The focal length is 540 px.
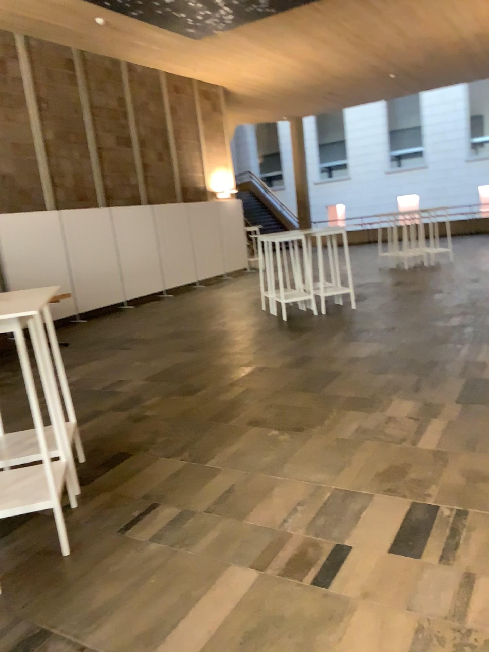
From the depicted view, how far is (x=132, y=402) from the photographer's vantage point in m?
4.53

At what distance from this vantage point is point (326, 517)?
2584 mm

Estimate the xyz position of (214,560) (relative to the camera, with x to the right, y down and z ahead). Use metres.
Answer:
(-0.13, 1.06, 2.37)

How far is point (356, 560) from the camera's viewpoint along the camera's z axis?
2240mm

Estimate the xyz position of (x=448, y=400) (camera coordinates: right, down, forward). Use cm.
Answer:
(144, 57, 381)

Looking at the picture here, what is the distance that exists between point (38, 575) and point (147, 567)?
1.63 feet

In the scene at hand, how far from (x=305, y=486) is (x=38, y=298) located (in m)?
1.73

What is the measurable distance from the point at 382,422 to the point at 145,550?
5.84 ft

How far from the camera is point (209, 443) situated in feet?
11.8

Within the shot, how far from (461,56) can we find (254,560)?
2513 millimetres

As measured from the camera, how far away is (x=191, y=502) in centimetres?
288

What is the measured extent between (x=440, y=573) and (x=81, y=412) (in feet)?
10.2

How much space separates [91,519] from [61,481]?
28cm

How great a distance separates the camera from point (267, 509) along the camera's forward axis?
271 centimetres

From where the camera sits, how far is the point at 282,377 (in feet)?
15.7

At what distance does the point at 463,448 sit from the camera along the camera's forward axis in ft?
10.1

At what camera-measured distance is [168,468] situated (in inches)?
130

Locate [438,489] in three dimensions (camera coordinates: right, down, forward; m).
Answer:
(0.97, 0.85, 2.70)
